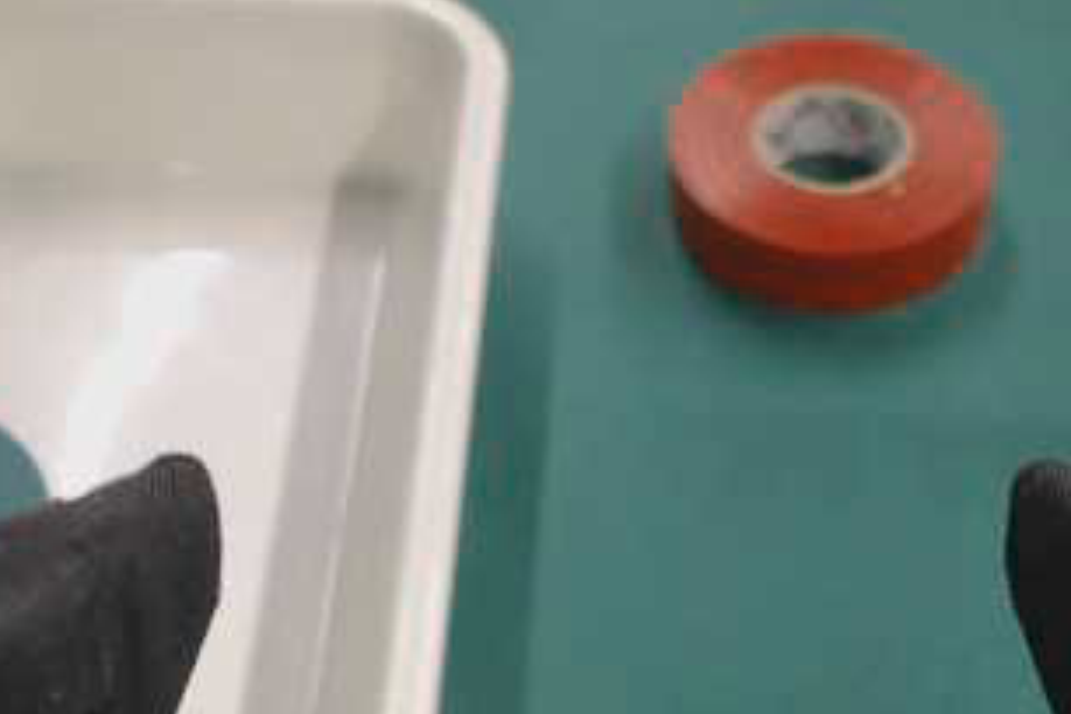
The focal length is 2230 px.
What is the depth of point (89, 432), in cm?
47.0
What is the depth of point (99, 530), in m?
0.142
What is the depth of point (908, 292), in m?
0.498
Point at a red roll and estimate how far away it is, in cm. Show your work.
Location: (831, 159)
Edge pixels: (673, 173), (995, 173)
Apparent span = 995 − 673 = 322 px
True span ≈ 7.2 cm
Depth = focal length × true span / apparent span = 2230 × 7.2 / 322 = 49.9 cm
